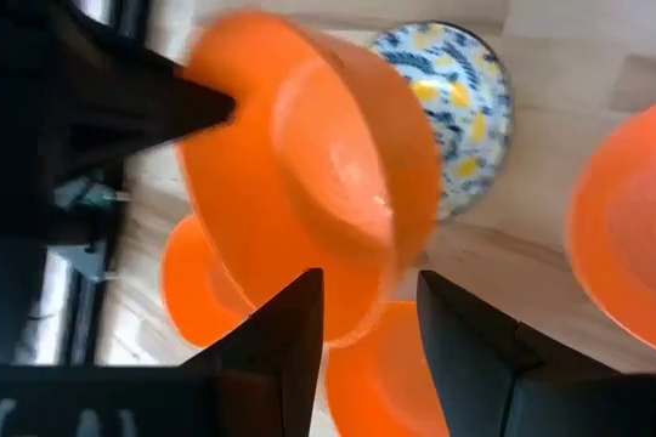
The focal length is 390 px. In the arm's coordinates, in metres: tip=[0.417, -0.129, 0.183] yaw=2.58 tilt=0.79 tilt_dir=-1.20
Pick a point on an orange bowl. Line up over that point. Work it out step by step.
Orange bowl: pixel (648, 219)
Where the gripper would land: (536, 269)
Error right in the image ≈ 0.059 m
Error up in the image ≈ 0.029 m
Image right, in the arm's axes = (cos(yaw), sin(yaw)) = (cos(2.58), sin(2.58)) = (-0.846, 0.533)
Image up, in the arm's axes = (-sin(yaw), cos(yaw)) = (-0.533, -0.846)
Move = error right · image right + error up · image up = 0.059 · (-0.846, 0.533) + 0.029 · (-0.533, -0.846) = (-0.065, 0.007) m
Target = tip + move = (0.417, -0.129) + (-0.065, 0.007) = (0.352, -0.122) m
Distance to move = √((-0.065)² + 0.007²) = 0.065 m
Lined up to begin with (within 0.02 m)? 0.065 ≥ 0.02, so no
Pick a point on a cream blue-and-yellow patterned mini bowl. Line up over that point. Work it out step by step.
Cream blue-and-yellow patterned mini bowl: pixel (445, 61)
Where the gripper would land: (536, 269)
Error right in the image ≈ -0.033 m
Error up in the image ≈ 0.127 m
Image right, in the arm's axes = (cos(yaw), sin(yaw)) = (cos(2.58), sin(2.58)) = (-0.846, 0.533)
Image up, in the arm's axes = (-sin(yaw), cos(yaw)) = (-0.533, -0.846)
Move = error right · image right + error up · image up = -0.033 · (-0.846, 0.533) + 0.127 · (-0.533, -0.846) = (-0.040, -0.125) m
Target = tip + move = (0.417, -0.129) + (-0.040, -0.125) = (0.377, -0.254) m
Distance to move = √((-0.040)² + (-0.125)²) = 0.131 m
Lined up to begin with (within 0.02 m)? 0.131 ≥ 0.02, so no
